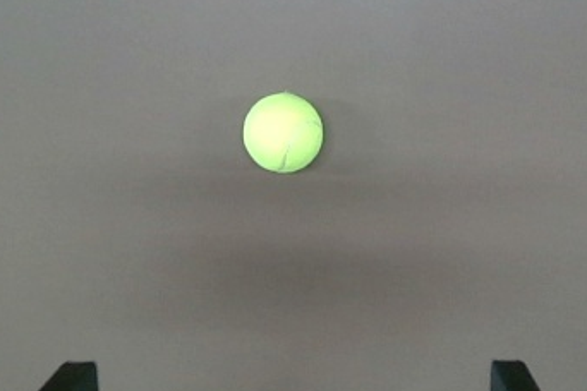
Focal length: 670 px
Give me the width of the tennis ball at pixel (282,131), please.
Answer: 6.4 centimetres
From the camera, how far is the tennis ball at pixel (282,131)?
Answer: 52.9 centimetres
